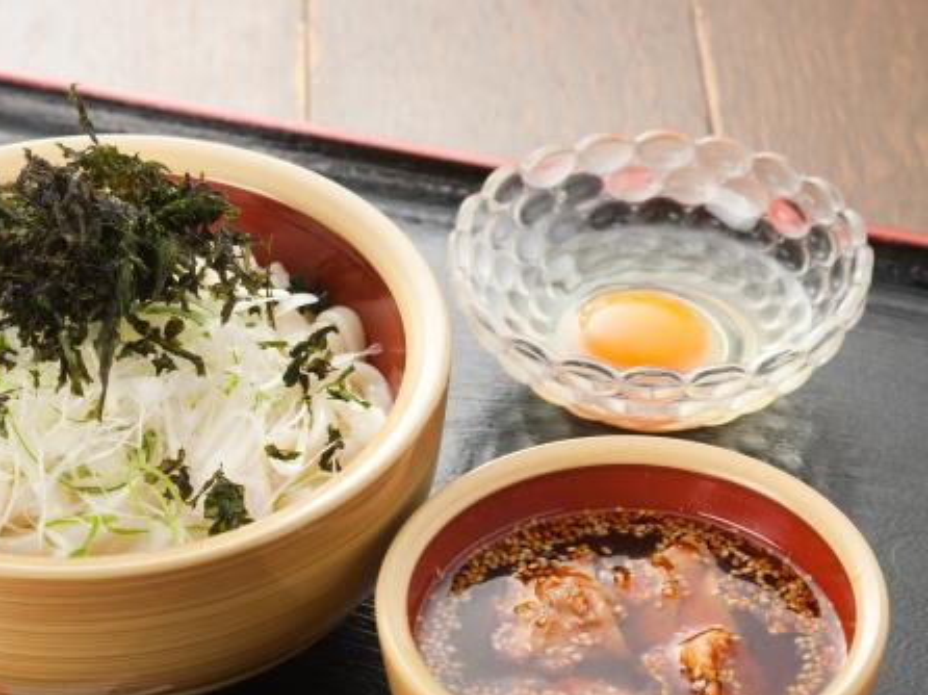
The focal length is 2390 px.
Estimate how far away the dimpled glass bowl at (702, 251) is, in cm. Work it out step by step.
Endpoints: (449, 264), (873, 264)
Physical span ≈ 12.9 cm
Span in pixels = 873 - 449 = 424 px
Distance = focal length * physical span / span in pixels = 2390 * 12.9 / 424 = 72.7 cm
